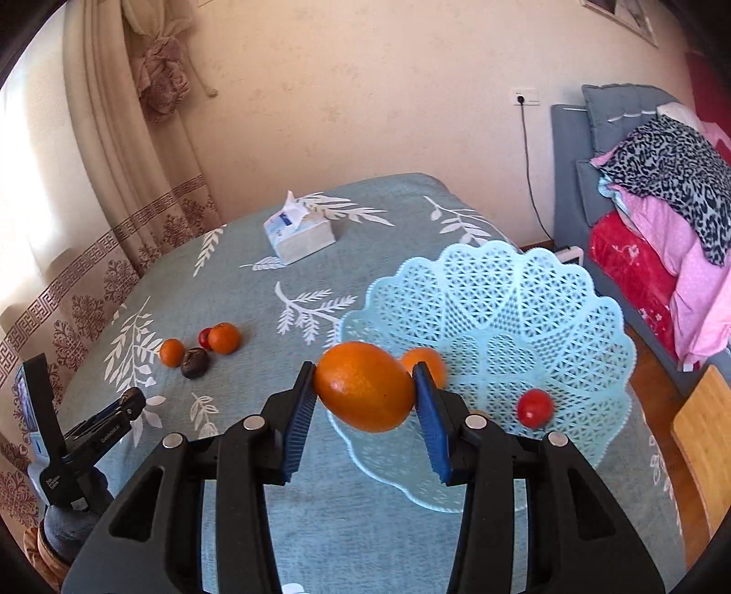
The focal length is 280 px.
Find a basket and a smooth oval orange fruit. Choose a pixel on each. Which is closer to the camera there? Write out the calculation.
Basket: at (514, 322), depth: about 22.1 cm
Smooth oval orange fruit: at (361, 384), depth: about 10.2 cm
Comparison: 10.2 < 22.1
Answer: smooth oval orange fruit
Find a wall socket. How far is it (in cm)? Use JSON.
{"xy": [531, 93], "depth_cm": 89.2}
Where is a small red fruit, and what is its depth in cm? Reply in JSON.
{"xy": [534, 405], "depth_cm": 14.8}
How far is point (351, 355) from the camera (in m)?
0.109
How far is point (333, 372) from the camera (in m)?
0.106
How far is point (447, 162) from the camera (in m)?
1.117
